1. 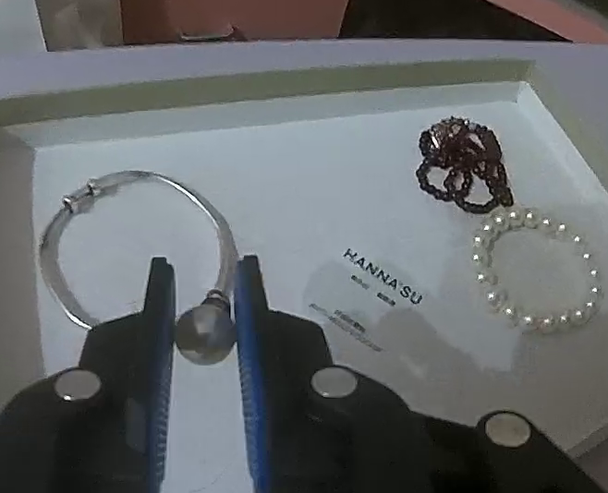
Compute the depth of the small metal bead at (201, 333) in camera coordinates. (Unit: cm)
The small metal bead at (201, 333) sits 11.7 centimeters from the camera.

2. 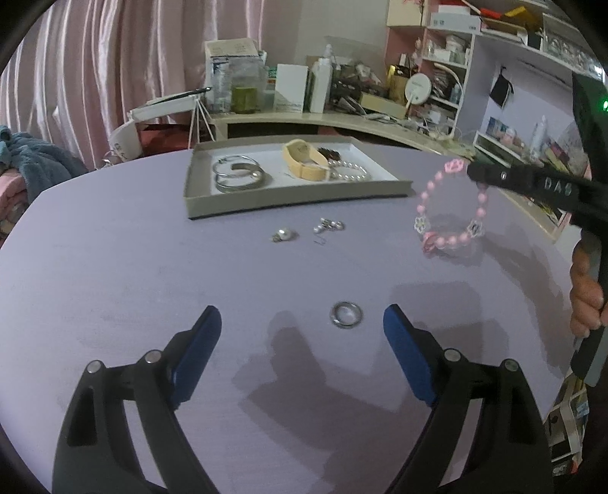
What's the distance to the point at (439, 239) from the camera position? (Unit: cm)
The depth of the point at (439, 239) is 19.4 centimeters.

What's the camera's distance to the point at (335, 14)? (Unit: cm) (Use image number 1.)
Along the camera's viewing axis, the point at (335, 14) is 69.0 centimeters out.

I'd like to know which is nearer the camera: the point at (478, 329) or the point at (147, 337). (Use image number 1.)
Between the point at (478, 329) and the point at (147, 337), the lens is nearest to the point at (147, 337).

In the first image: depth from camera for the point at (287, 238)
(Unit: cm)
Seen from the camera, the point at (287, 238) lies at a depth of 22.2 centimeters.

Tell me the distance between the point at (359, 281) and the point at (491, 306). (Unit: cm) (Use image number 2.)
The direct distance between the point at (359, 281) and the point at (491, 306) works out to 15.4 centimeters.

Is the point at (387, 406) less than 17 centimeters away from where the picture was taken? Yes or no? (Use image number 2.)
Yes.

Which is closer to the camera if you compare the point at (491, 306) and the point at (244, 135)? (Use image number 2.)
Of the point at (491, 306) and the point at (244, 135), nearest the camera position is the point at (491, 306).

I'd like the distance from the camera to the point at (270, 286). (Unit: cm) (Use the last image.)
The z-distance from the camera to the point at (270, 286) is 17.9 centimeters.

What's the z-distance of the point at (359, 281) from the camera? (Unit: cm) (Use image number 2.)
In camera coordinates, the point at (359, 281) has a depth of 19.1 centimeters.

